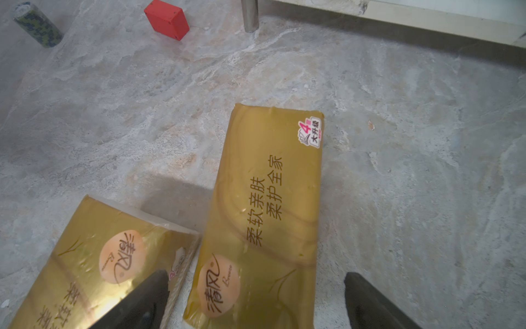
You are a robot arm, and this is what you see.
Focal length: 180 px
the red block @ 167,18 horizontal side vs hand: left
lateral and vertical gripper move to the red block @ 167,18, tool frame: left: 0.14 m, up: 0.16 m
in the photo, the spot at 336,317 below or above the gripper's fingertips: below
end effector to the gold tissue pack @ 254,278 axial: 0.01 m
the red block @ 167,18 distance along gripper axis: 0.28 m
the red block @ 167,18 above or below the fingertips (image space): above
